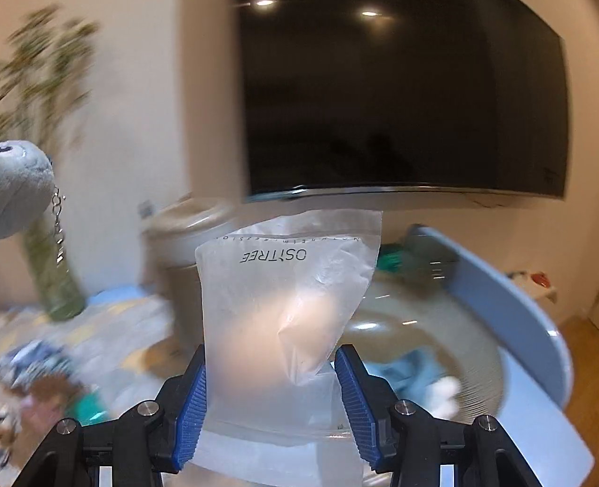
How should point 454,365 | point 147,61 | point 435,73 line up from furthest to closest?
point 435,73, point 147,61, point 454,365

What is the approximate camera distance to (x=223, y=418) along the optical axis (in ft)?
0.332

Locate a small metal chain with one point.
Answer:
(58, 231)

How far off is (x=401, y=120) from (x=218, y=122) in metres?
0.288

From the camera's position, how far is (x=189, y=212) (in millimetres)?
210

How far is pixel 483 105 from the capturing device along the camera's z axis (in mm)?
433

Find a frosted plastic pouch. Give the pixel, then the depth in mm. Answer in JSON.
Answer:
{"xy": [289, 311], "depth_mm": 98}

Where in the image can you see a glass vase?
(53, 273)

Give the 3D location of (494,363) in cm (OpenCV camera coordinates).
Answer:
(26.4, 14.7, 29.7)

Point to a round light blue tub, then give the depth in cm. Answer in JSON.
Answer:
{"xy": [519, 320], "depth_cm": 30.7}

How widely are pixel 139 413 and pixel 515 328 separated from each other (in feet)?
1.443

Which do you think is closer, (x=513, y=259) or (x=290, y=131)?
(x=290, y=131)

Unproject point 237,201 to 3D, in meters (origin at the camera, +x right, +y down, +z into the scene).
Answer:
(-0.106, -0.074, 0.490)

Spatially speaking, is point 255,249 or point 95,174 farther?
point 95,174

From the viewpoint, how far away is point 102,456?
0.047 metres

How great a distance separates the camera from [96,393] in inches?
9.79

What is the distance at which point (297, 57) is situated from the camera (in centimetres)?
33.6

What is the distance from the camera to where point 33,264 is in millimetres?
349

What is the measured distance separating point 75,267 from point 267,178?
1.337 feet

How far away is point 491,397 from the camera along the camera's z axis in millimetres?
239

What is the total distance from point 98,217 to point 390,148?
502 mm
